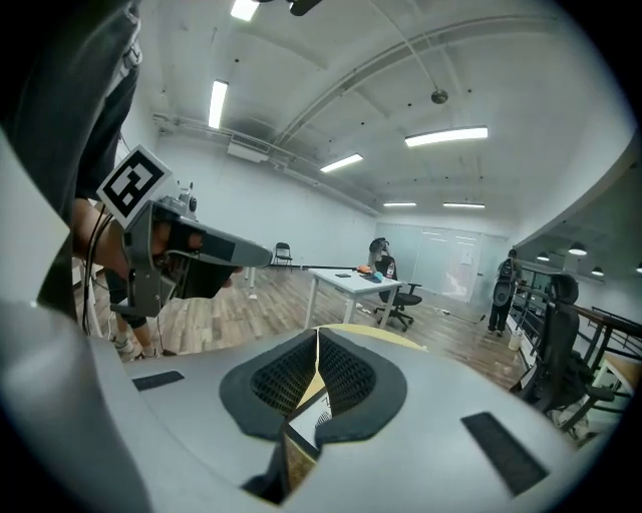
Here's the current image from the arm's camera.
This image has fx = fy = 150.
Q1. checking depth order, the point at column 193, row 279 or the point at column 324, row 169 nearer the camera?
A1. The point at column 193, row 279

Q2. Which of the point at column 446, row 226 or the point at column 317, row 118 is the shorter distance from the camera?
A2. The point at column 317, row 118

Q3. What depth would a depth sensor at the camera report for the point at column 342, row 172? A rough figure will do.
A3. 515 centimetres

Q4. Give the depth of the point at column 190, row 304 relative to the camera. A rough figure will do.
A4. 156 centimetres

